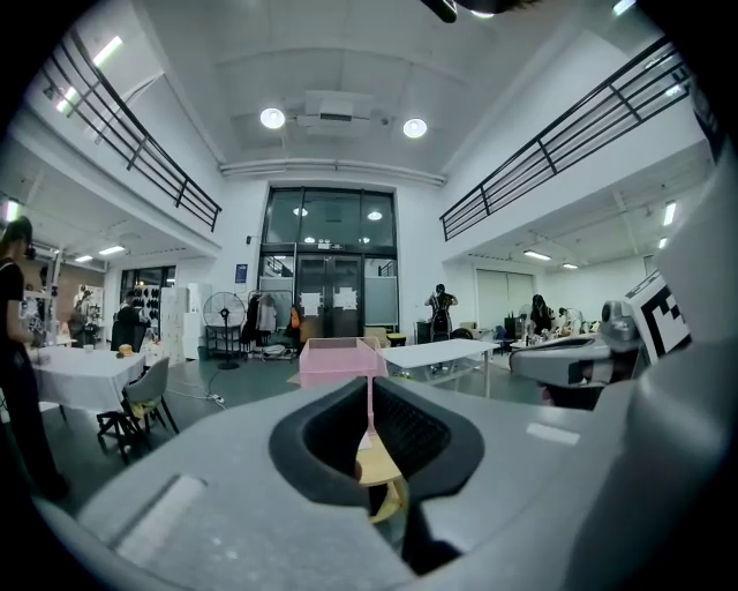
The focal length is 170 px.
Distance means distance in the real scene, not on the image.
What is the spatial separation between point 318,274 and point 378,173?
9.971 ft

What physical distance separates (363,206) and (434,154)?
233.3 centimetres

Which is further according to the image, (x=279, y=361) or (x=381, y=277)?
(x=381, y=277)

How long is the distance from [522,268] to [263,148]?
320.91 inches

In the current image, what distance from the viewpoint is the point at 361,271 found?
13.654ft

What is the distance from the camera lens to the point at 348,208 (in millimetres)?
4271

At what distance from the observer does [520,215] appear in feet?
7.103

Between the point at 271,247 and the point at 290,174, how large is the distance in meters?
1.964

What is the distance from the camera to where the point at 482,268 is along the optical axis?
4327 mm

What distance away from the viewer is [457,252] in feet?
12.135

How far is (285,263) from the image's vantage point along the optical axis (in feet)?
12.554

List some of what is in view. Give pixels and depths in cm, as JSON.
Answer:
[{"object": "organizer", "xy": [338, 360], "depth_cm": 67.7}]

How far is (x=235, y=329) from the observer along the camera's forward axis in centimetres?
308.9

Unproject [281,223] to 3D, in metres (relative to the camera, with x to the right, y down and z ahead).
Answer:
(-2.103, -1.731, 3.900)

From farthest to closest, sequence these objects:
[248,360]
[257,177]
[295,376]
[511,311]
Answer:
[511,311] > [257,177] > [248,360] > [295,376]

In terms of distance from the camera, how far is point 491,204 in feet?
8.944

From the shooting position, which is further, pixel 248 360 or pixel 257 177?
pixel 257 177

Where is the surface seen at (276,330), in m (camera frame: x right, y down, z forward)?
(-1.977, 0.816, 3.506)
